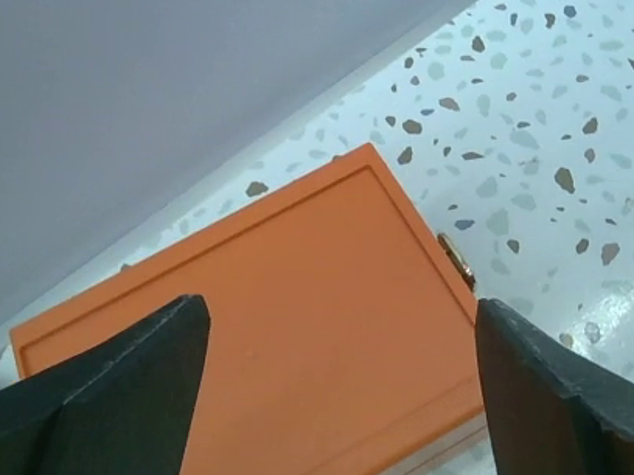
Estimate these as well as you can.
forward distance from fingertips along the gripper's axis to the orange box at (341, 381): 5.7cm
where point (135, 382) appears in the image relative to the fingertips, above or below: below
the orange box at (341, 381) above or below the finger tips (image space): below
